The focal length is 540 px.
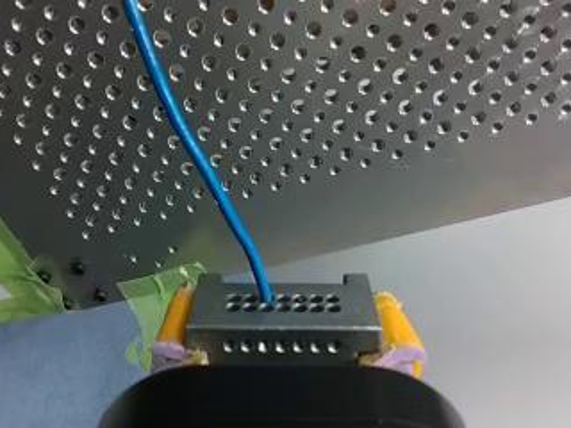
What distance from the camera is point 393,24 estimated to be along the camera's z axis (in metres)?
0.286

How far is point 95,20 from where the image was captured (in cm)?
28.3

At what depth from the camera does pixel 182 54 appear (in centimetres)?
29.6

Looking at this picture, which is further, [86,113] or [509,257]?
[509,257]

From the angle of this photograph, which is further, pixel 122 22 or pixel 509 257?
pixel 509 257

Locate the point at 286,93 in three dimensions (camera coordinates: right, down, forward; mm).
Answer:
(0, -69, 309)

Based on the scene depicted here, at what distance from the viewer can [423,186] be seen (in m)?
0.349

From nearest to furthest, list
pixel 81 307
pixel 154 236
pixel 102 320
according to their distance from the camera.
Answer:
pixel 154 236, pixel 81 307, pixel 102 320

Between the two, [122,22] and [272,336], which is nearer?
[272,336]

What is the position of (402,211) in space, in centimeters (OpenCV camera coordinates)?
(7.8, -0.2, 36.0)

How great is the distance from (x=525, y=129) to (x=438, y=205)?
70 mm

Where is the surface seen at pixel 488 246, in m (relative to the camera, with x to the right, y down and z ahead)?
(0.159, 0.026, 0.424)

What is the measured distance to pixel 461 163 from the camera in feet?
1.110

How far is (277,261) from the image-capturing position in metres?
0.387

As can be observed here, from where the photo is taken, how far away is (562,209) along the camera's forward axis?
401 millimetres

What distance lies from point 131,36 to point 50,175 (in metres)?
0.110

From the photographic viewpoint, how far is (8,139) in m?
0.325

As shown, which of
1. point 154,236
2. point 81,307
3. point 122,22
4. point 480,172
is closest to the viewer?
point 122,22

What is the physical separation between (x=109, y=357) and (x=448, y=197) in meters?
0.373

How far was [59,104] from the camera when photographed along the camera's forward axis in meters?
0.312

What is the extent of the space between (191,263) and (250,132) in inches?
4.57

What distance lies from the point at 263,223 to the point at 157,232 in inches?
2.89

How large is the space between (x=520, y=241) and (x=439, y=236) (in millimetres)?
63
